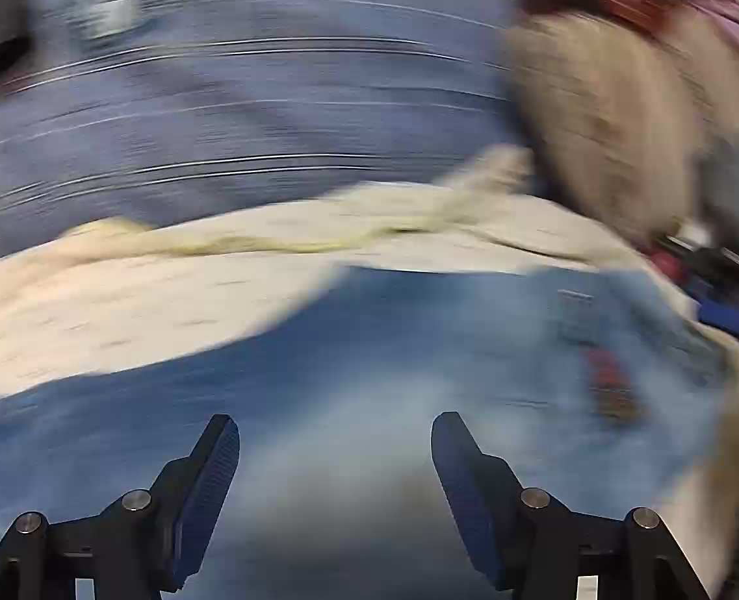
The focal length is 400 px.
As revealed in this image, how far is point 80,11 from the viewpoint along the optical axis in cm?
29.8

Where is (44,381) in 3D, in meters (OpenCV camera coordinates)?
(-0.272, 0.067, 0.255)

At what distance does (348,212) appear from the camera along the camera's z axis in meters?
0.46

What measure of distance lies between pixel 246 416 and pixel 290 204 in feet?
0.89

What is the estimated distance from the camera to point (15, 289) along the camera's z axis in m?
0.33

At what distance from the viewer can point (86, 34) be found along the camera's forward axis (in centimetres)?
31.2

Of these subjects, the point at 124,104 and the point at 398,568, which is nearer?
the point at 398,568

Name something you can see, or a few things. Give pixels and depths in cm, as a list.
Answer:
- flat blue denim pants (329, 393): 26.6 cm
- tan fuzzy pillow (608, 113): 33.1 cm

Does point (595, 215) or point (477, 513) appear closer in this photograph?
point (477, 513)

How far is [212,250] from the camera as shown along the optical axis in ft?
1.36

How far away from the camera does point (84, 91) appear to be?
33.4cm

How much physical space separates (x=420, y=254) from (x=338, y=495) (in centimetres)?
28.3

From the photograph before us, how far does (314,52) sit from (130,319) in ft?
1.17

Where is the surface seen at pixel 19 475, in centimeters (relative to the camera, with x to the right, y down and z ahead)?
(-23.2, 11.7, 17.5)

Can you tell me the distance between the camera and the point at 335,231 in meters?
0.45

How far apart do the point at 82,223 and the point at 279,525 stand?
0.39m

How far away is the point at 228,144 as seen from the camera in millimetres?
407

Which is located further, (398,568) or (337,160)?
(337,160)
